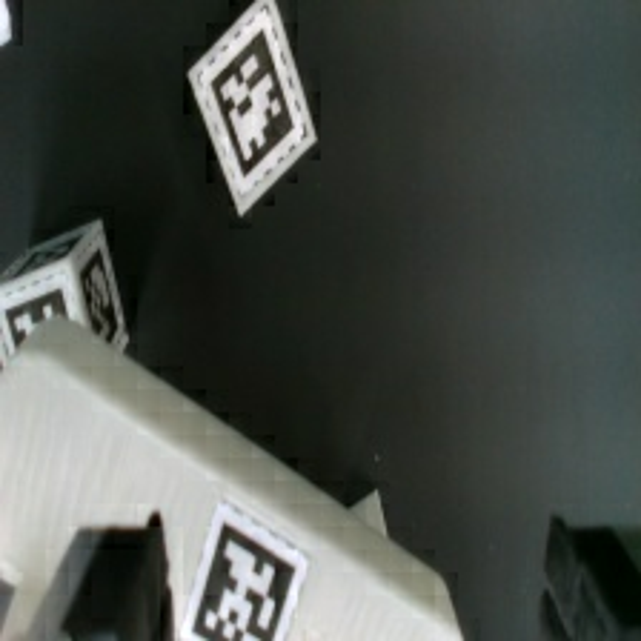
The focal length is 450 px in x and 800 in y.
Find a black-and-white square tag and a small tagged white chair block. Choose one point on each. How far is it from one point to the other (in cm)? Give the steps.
Black-and-white square tag: at (247, 582), depth ~ 11.2 cm
Small tagged white chair block: at (90, 436), depth ~ 10.1 cm
Gap across the image ~ 4.0 cm
Depth gap = 11.2 - 10.1 = 1.1 cm
Total distance = sqrt(gap across the image**2 + depth gap**2) = sqrt(4.0**2 + 1.1**2) = 4.1 cm
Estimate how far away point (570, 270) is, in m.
0.203
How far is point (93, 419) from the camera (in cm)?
10.1
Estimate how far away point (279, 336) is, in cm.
19.6
